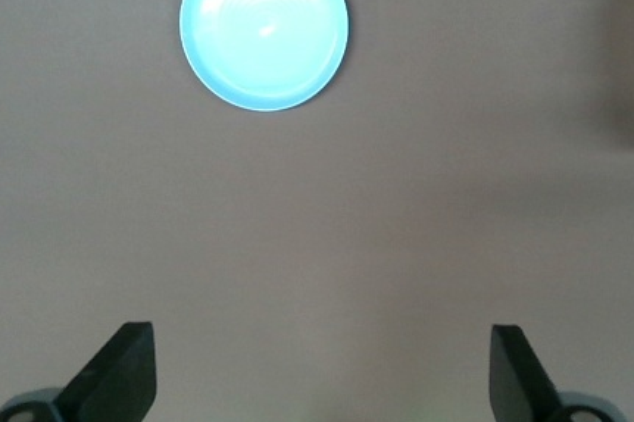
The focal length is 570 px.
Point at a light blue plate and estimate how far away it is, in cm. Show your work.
Position in the image: (262, 11)
Opposite edges: (181, 24), (347, 24)
Span in pixels = 347 - 181 = 166 px
Actual span ~ 18.2 cm
Distance = focal length * actual span / span in pixels = 570 * 18.2 / 166 = 62.5 cm
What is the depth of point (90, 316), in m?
0.711
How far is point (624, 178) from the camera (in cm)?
65.2
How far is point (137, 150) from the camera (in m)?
0.667
